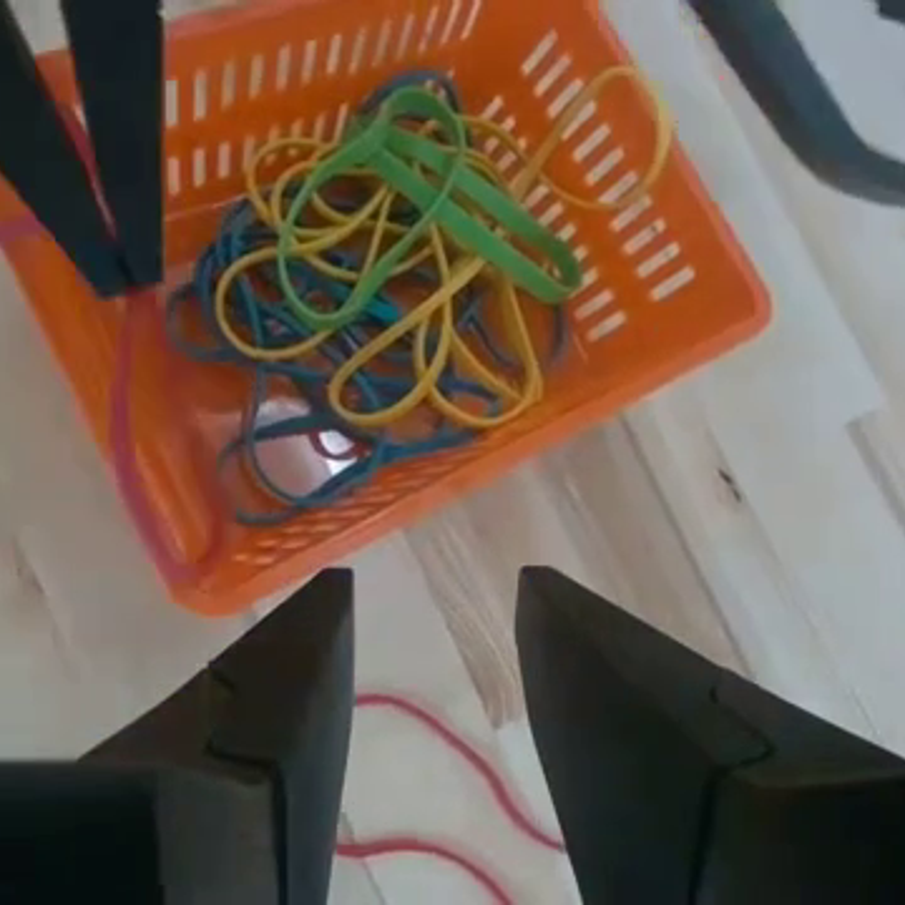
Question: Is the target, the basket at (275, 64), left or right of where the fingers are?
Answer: Left.

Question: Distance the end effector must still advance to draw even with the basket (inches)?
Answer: 4.7 inches.

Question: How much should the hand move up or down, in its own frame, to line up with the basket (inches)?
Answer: Up 3.0 inches.

